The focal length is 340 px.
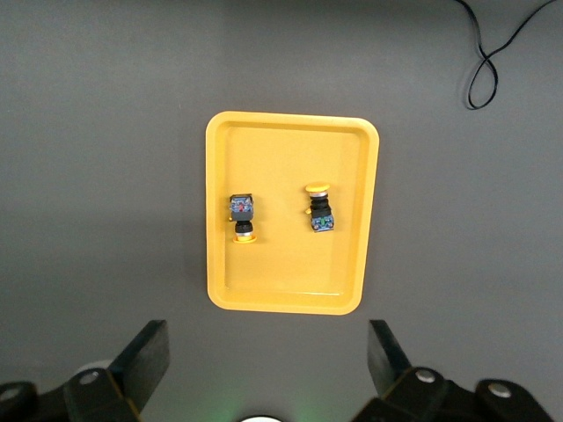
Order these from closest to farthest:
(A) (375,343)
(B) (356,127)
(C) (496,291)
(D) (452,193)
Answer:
(A) (375,343) → (B) (356,127) → (D) (452,193) → (C) (496,291)

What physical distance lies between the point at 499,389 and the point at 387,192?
489mm

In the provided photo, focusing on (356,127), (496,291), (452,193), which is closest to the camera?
(356,127)

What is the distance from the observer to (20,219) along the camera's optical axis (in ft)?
1.934

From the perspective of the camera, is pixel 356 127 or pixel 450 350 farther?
pixel 450 350

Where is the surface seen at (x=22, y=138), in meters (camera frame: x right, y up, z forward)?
(-0.430, 0.121, 0.554)

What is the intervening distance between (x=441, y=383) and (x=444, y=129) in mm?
515

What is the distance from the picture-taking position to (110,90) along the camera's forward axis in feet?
1.750

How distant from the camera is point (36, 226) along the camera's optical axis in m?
0.592

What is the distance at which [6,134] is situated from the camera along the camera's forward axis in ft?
1.817

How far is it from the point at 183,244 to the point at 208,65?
29.9 cm

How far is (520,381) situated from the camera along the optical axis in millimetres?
648

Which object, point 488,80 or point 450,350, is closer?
point 488,80

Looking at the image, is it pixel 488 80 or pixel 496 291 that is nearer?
pixel 488 80

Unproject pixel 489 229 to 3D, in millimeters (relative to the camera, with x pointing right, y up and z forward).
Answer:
(350, -30, 575)

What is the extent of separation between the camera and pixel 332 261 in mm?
595

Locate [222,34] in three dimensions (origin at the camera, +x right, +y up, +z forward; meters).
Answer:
(-0.093, 0.268, 0.510)

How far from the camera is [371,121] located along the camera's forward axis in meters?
0.536

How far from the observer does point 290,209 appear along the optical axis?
57.3 cm

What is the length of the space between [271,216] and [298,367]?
30.6cm

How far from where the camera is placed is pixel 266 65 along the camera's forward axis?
0.519m

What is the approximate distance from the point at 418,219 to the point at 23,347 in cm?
77.7

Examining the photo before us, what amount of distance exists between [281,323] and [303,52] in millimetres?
464
